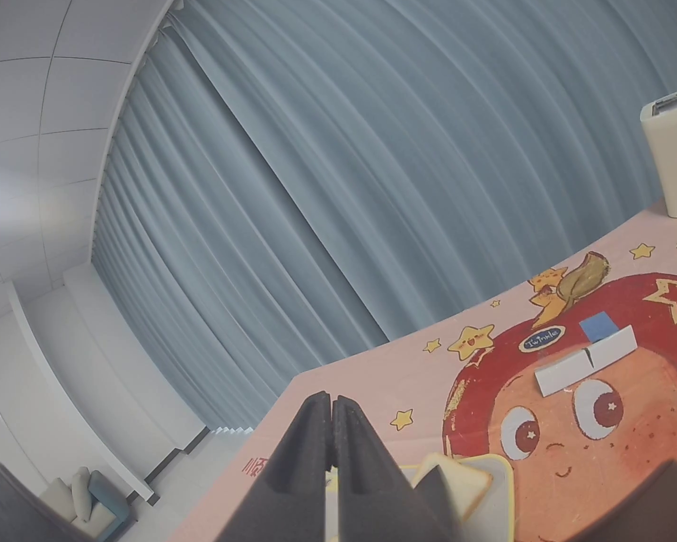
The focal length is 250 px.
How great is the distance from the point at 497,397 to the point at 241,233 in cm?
124.2

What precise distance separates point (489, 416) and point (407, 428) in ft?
0.372

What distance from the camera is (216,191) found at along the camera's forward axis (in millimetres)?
1176

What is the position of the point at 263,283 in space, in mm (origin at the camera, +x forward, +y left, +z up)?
(1285, 401, -69)

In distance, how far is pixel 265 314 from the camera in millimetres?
1382

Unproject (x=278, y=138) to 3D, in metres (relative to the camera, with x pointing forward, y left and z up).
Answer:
(0.947, 0.252, 0.562)

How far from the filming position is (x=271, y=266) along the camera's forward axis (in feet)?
4.025

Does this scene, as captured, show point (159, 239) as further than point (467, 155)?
Yes

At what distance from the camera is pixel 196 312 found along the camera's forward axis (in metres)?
1.649

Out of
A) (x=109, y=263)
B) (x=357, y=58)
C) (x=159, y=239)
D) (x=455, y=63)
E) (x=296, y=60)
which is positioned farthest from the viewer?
(x=109, y=263)

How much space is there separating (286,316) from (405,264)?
2.317 ft

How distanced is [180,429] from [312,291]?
9.473ft

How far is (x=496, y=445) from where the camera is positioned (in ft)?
0.632

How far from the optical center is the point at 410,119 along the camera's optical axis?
76.6 cm

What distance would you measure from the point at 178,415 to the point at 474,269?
11.352 feet

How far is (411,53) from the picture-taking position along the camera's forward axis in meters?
0.664

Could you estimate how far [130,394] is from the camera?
2189mm

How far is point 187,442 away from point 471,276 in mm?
3533

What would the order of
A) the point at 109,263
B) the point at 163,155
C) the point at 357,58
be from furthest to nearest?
the point at 109,263, the point at 163,155, the point at 357,58

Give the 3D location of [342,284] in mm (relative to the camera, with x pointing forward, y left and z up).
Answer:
(1096, -19, -59)

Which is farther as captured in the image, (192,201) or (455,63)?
(192,201)

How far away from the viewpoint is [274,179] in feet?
3.403

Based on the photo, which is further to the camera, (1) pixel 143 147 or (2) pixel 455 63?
(1) pixel 143 147
